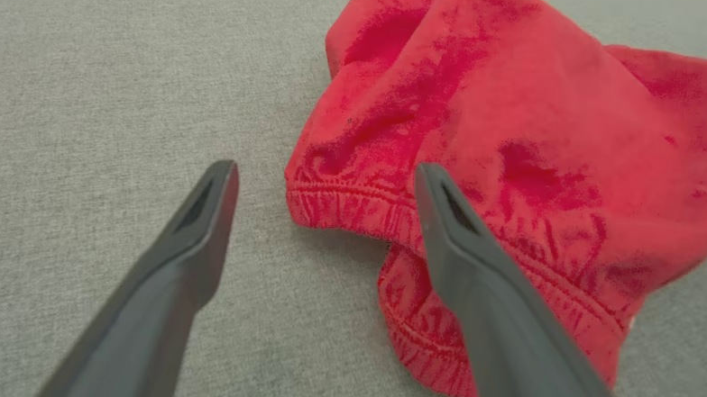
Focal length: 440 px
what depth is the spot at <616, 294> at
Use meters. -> 0.129
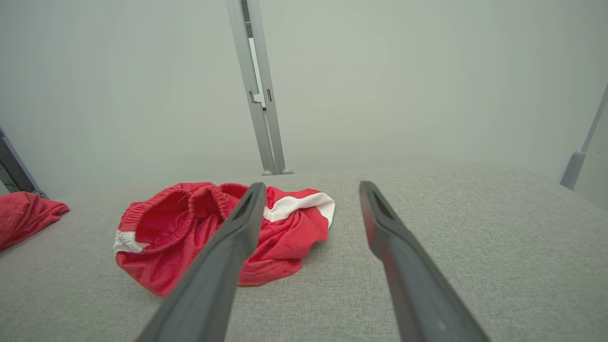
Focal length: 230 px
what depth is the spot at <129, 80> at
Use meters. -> 0.703
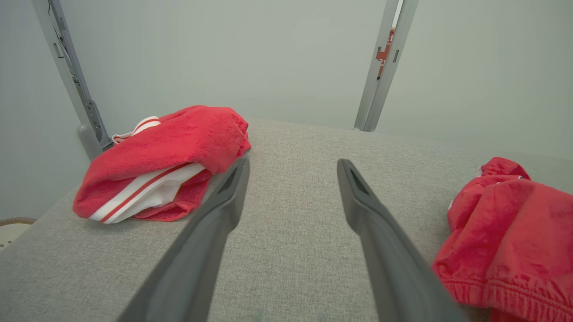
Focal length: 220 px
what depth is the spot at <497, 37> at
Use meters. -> 0.574
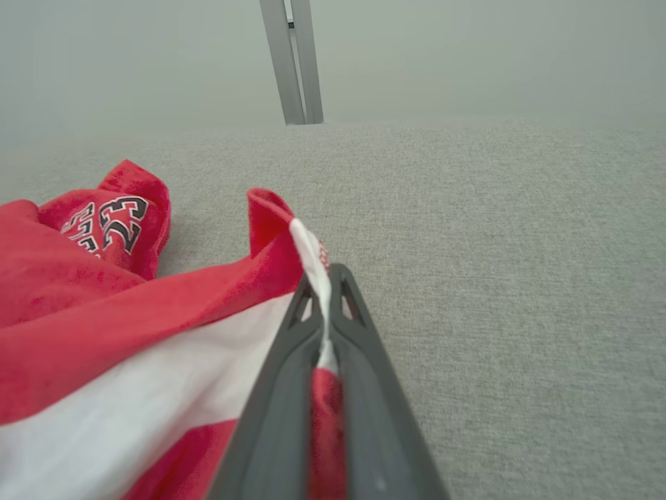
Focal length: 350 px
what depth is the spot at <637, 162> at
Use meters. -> 0.251
